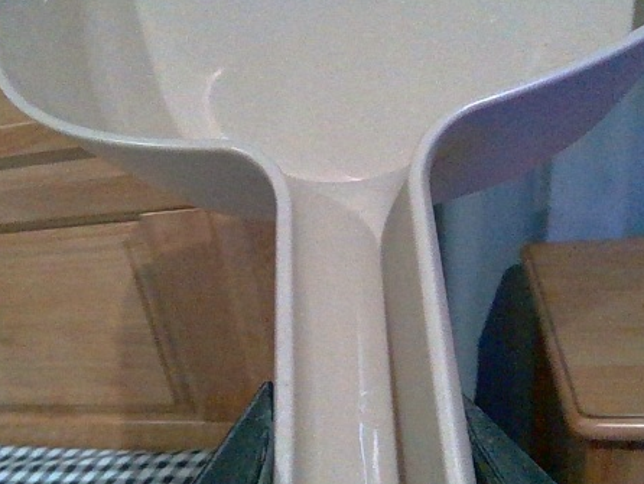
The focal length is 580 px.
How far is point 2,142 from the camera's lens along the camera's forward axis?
544mm

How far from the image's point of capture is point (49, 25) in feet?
0.666

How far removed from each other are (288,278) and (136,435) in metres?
0.634

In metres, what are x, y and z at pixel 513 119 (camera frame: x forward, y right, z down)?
(0.110, 0.036, -0.023)

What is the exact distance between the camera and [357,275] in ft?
0.367

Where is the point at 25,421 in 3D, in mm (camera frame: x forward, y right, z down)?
(674, -361, 218)

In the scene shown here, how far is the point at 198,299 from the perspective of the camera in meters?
0.589

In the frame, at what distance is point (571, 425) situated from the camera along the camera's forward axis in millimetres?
505

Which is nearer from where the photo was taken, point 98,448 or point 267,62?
point 267,62

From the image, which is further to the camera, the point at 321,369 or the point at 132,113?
the point at 132,113

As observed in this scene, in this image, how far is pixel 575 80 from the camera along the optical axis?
0.106m

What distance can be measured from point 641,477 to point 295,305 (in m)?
0.539

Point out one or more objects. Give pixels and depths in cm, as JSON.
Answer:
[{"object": "beige dustpan", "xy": [338, 58], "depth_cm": 20.4}]

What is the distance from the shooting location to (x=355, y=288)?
11.0 centimetres

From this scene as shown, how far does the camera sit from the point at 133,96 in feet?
0.701

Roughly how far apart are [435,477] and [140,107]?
178mm

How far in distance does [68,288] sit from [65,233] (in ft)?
0.213

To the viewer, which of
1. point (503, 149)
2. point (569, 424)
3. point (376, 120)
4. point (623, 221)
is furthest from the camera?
point (623, 221)
